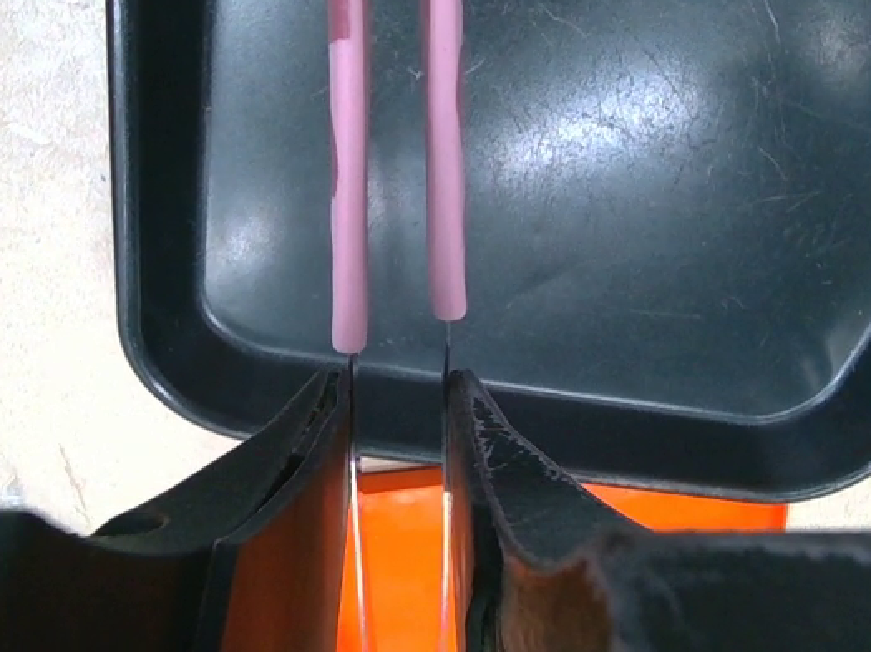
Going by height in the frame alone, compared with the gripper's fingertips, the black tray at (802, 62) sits higher.
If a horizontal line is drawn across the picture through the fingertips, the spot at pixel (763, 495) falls below it.
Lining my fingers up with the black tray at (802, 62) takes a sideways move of 4 inches right.
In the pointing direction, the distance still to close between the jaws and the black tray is 3 inches.
